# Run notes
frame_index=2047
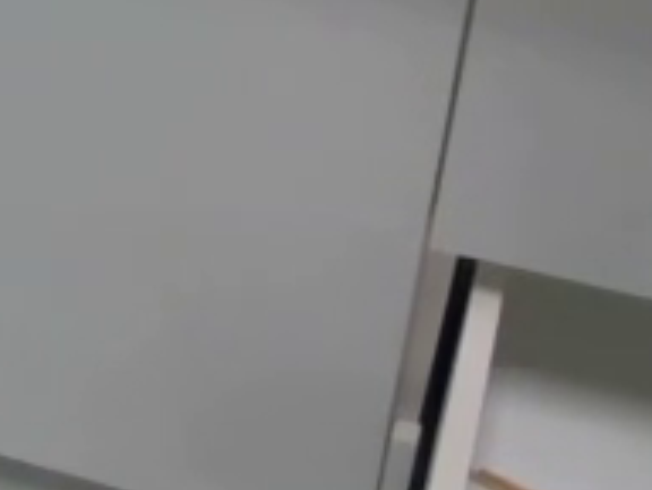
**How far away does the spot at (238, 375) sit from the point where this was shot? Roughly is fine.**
707 millimetres.

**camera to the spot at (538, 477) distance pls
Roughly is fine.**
714 millimetres.

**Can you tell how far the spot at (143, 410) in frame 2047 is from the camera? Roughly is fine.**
772 millimetres.

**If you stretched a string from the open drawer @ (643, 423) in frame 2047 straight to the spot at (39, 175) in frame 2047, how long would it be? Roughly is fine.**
423 millimetres.

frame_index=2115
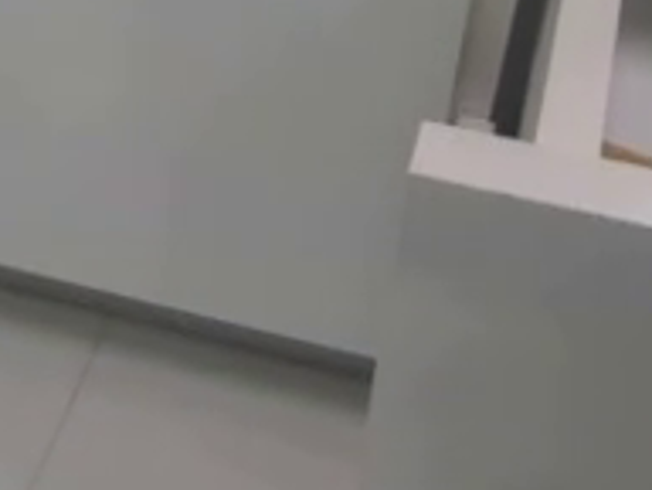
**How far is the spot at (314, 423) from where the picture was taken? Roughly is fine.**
741 millimetres.

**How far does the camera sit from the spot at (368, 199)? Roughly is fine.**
545 millimetres.

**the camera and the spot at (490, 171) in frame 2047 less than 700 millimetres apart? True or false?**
True.

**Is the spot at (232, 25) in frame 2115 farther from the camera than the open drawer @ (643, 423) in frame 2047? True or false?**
False.

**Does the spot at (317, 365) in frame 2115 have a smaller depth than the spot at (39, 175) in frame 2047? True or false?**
False.

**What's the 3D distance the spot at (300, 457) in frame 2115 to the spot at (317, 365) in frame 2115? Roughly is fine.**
68 millimetres.

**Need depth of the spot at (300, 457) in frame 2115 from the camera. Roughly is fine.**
726 millimetres.

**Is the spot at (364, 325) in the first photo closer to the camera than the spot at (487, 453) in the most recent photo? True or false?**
False.

